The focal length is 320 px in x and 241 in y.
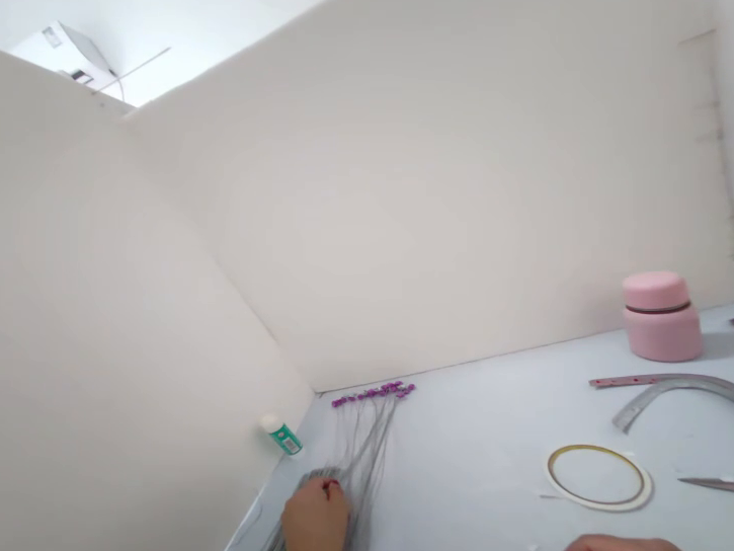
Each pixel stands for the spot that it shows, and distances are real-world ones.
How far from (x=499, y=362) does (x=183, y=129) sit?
73.2 centimetres

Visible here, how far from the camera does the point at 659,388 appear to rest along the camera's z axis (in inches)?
15.82

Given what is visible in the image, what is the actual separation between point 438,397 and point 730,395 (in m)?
0.36

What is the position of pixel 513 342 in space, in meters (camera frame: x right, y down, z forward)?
(0.283, 0.173, 0.596)

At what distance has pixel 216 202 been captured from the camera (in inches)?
20.48

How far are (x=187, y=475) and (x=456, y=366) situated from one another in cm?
52.1

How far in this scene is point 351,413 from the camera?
1.793 ft

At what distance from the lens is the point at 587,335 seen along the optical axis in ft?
1.94

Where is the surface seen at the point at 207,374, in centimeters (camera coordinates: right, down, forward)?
(-26.3, 21.8, 49.7)

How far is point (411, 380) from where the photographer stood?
58.6 centimetres

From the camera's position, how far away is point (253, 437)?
46.7 centimetres

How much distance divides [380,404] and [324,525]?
0.883 ft

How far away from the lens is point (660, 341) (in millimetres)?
448

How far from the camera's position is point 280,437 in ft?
1.49

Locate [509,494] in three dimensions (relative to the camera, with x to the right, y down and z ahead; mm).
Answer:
(154, 314, 307)

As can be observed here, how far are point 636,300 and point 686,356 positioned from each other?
132 mm

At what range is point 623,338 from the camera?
0.54 meters

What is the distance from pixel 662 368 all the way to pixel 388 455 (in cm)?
42.7
